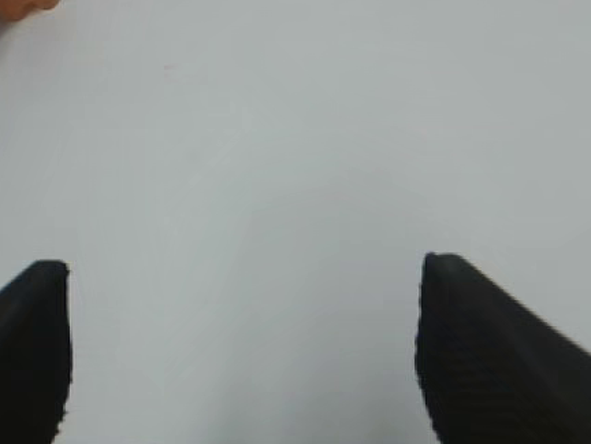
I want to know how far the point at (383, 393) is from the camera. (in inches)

About 14.1 inches

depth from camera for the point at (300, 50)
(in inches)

About 19.1 inches

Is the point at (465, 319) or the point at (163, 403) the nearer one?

The point at (465, 319)

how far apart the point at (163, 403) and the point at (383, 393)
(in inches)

About 4.4 inches

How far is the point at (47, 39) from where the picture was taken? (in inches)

About 18.9 inches

